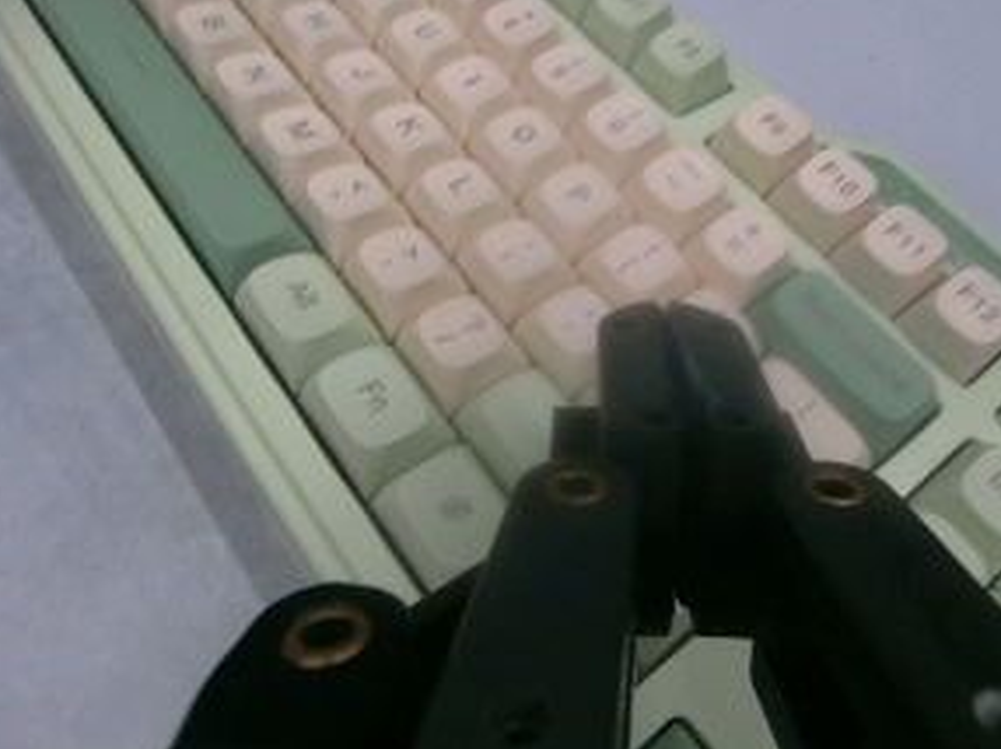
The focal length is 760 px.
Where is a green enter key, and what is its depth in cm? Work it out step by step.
Location: (841, 355)
Edge pixels: (774, 287), (915, 428)
Size in pixels = sqrt((915 - 774)^2 + (428 - 287)^2) = 199 px
True size ≈ 3.6 cm
Distance = focal length * true size / size in pixels = 760 * 3.6 / 199 = 13.7 cm
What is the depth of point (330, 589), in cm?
6.3
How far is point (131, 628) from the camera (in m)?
0.124
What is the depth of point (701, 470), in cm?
7.7
